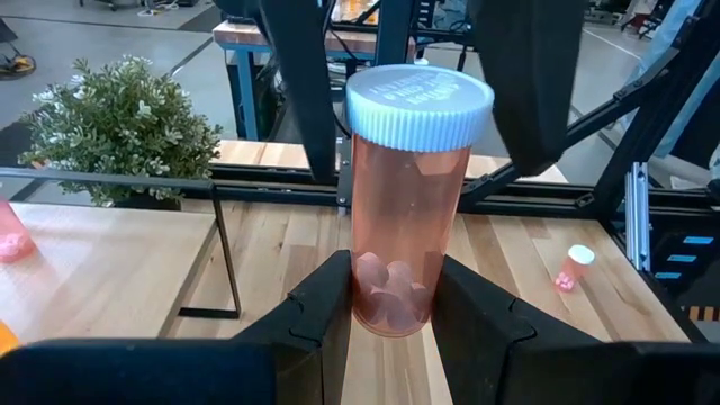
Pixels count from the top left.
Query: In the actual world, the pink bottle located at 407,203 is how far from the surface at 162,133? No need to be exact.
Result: 0.41 metres.
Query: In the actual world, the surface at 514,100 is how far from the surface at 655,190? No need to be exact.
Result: 0.71 metres.
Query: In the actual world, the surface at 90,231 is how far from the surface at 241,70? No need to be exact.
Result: 1.36 metres.
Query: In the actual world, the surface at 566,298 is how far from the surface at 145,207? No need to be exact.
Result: 0.53 metres.
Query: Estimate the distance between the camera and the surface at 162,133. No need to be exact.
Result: 0.40 metres.
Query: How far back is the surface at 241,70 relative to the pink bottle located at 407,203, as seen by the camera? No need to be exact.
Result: 1.42 metres.
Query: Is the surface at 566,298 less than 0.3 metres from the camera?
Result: No.
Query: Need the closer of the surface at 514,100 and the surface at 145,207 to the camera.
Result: The surface at 514,100.
